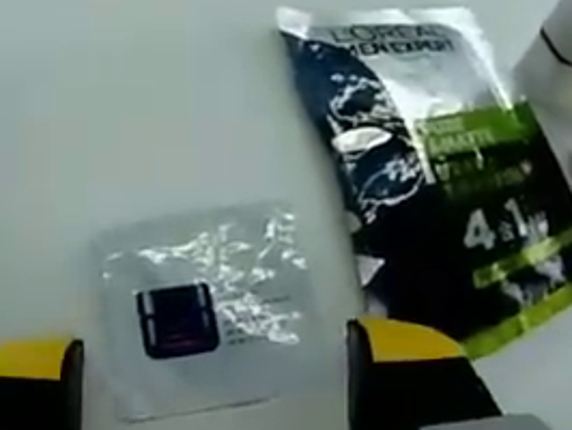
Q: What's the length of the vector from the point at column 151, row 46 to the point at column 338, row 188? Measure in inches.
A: Around 3.7 inches, point to point.
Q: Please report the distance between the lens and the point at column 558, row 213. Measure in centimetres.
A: I'd estimate 18.1 centimetres.
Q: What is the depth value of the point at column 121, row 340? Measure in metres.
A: It's roughly 0.129 metres from the lens.
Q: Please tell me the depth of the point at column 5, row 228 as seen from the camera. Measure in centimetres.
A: Close to 13.1 centimetres.
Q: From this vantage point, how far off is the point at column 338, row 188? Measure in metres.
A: Estimated at 0.164 metres.
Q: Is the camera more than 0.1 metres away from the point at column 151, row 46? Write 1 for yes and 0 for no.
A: 1
